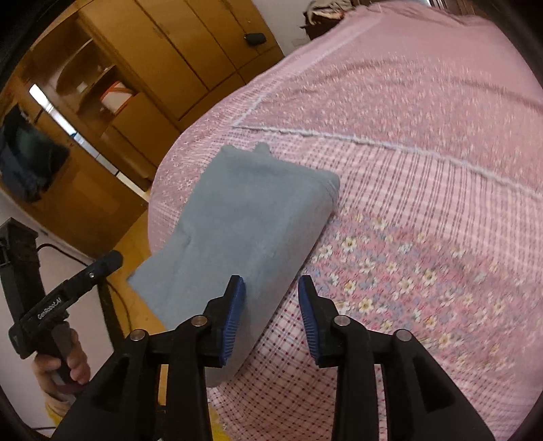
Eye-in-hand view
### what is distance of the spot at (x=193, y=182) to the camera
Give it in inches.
Its depth is about 11.4 inches.

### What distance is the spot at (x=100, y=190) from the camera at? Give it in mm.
1127 millimeters from the camera.

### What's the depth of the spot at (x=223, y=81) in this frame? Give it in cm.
I'd estimate 143.9 centimeters.

